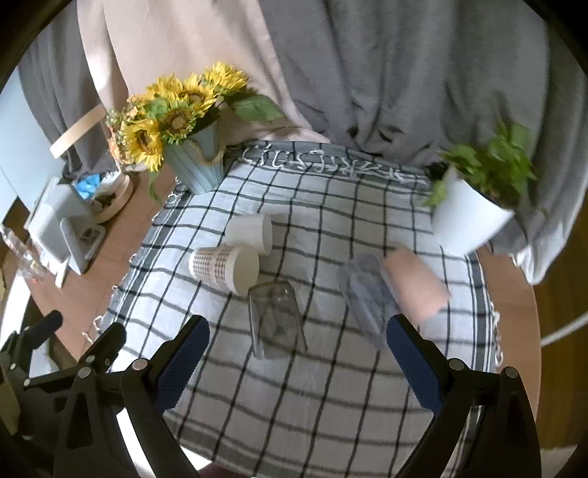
> Give me the direct distance from the surface at (286, 380) to the surface at (241, 121). I need it in centimeters.
50.3
> Give me the depth of the surface at (286, 380). I need it in centimeters.
26.7
> What is the Euclidean distance between the surface at (142, 119) and the surface at (249, 157)? I need it in centimeters.
29.0
> What's the distance from my viewpoint to the surface at (241, 121)? I need it in centimeters.
43.5
> depth check: the surface at (237, 193) vs the surface at (240, 285), which is farther
surface at (237, 193)
> Tell me the distance from the viewpoint to the surface at (249, 157). I need it in centimeters.
50.7
